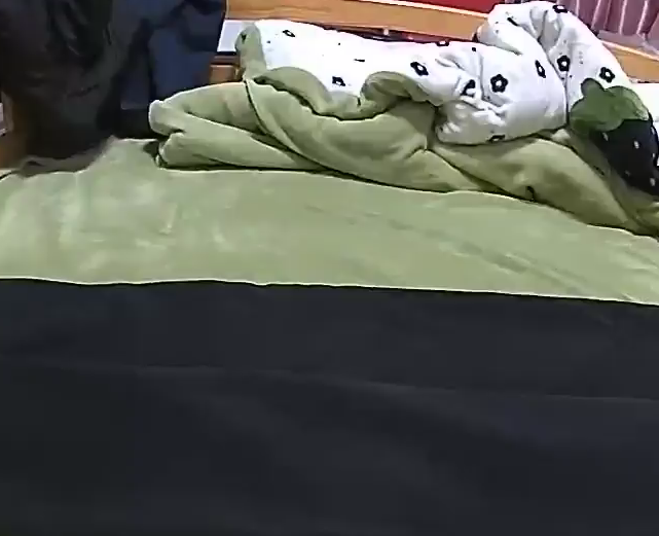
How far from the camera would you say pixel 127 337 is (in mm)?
483

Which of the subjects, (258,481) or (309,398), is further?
(309,398)

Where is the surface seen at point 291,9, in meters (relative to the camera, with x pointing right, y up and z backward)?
(-0.061, 0.484, -1.109)

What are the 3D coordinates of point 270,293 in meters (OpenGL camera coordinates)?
(-0.052, -0.023, -0.566)

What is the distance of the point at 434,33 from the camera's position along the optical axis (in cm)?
111.7

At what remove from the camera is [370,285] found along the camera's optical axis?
61.5cm

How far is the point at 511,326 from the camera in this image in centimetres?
55.4

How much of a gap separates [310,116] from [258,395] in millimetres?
587

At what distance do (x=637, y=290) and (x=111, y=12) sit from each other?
81.8 cm

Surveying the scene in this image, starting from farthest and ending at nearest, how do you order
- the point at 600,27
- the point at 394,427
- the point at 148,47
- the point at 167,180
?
the point at 600,27 > the point at 148,47 > the point at 167,180 > the point at 394,427

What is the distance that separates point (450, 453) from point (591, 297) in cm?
36.5

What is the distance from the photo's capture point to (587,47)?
0.878m

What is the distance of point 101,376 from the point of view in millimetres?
392

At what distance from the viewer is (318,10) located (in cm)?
111.0

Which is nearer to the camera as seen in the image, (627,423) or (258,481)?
(258,481)

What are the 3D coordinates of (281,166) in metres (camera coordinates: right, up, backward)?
(-0.068, 0.150, -0.917)

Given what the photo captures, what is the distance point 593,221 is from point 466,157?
20.8cm

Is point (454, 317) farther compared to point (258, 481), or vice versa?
point (454, 317)

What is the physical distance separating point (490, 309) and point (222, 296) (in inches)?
9.59

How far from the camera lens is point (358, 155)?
89.4cm

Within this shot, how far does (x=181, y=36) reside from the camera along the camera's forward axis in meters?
1.074

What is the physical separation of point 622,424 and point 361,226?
0.420 meters

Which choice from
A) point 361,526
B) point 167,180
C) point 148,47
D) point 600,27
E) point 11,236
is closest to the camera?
point 361,526
